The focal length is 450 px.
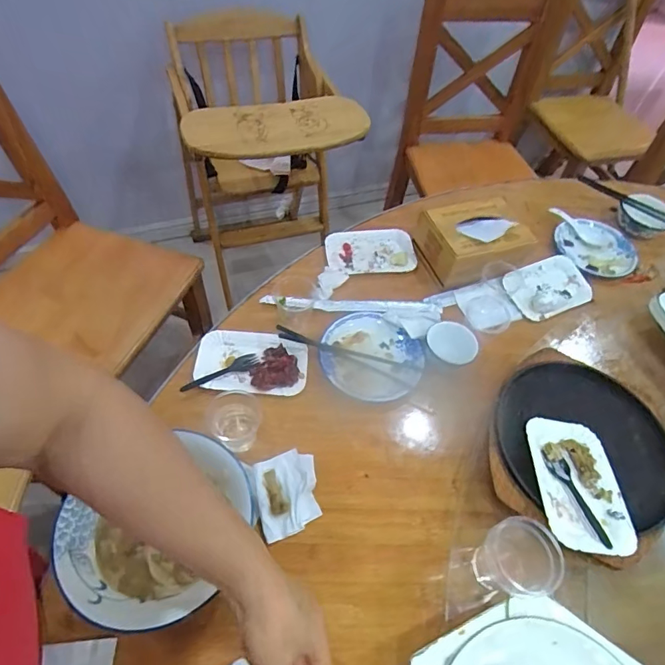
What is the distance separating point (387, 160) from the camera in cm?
174.0

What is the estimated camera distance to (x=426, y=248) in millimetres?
772

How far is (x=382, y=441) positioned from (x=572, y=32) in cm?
148.5

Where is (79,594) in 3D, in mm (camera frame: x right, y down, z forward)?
(-241, 249, 431)

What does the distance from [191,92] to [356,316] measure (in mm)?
882

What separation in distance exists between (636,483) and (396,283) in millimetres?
433

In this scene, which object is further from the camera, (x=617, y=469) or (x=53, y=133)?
(x=53, y=133)

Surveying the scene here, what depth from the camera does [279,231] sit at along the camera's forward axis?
4.361 ft

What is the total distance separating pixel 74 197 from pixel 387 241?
128.9 centimetres

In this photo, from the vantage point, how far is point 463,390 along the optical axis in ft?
2.167

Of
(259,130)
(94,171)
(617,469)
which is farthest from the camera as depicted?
(94,171)

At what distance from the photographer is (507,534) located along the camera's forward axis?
1.531 ft

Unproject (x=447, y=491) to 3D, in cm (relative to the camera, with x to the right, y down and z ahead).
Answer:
(14.6, 20.0, 57.2)

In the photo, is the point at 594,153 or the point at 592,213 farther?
the point at 594,153

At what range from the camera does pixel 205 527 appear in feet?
1.169

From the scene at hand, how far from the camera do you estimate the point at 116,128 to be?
53.50 inches

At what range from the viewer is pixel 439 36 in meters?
1.217

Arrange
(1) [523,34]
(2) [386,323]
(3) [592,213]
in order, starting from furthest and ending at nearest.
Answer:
1. (1) [523,34]
2. (3) [592,213]
3. (2) [386,323]

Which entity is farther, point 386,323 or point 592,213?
point 592,213

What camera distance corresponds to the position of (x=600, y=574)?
514mm

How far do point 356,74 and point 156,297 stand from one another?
936 millimetres

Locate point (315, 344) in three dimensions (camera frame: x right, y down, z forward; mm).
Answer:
(-25, 18, 667)

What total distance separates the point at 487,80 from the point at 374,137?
1.536 feet
